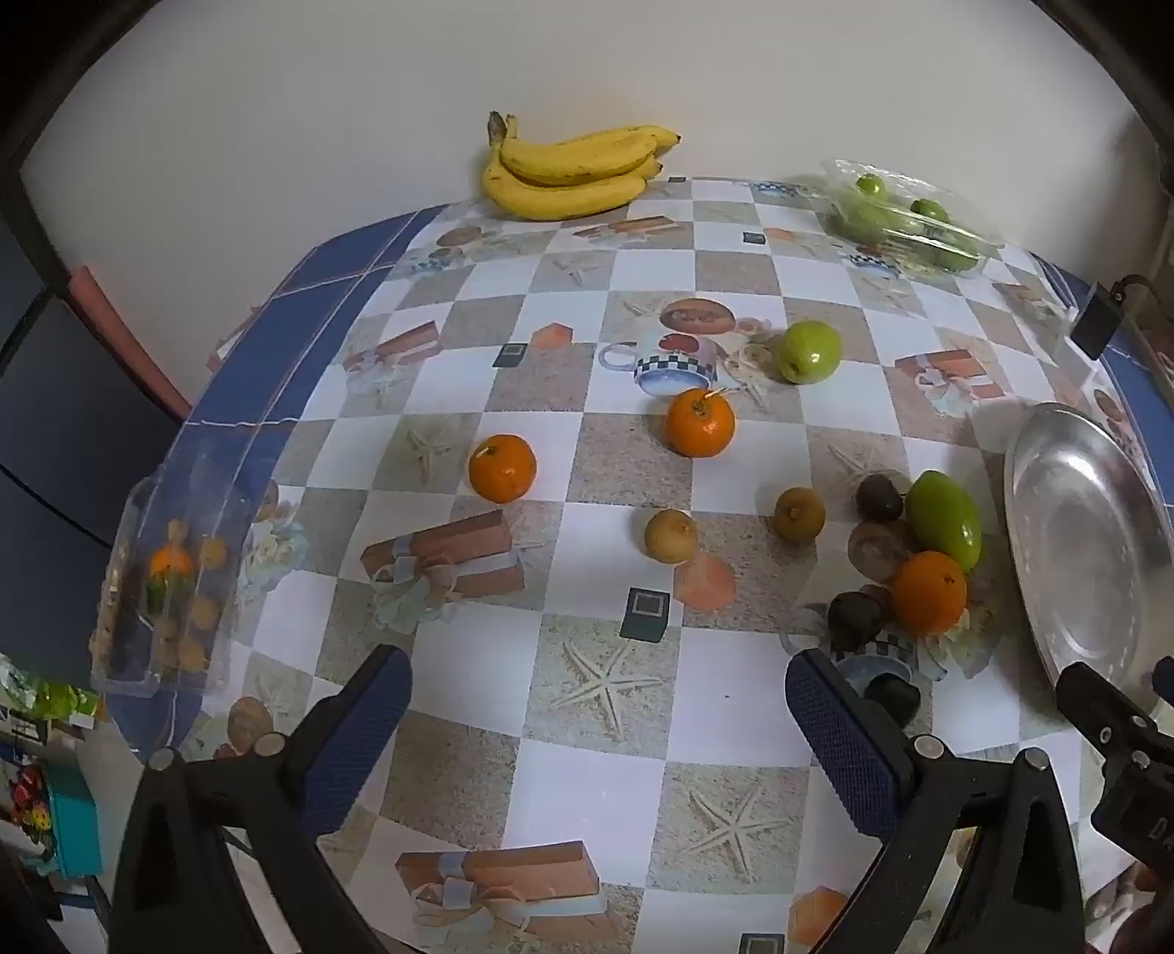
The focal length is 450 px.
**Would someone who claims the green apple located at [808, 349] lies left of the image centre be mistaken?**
yes

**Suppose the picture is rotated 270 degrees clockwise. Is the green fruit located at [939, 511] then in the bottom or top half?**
top

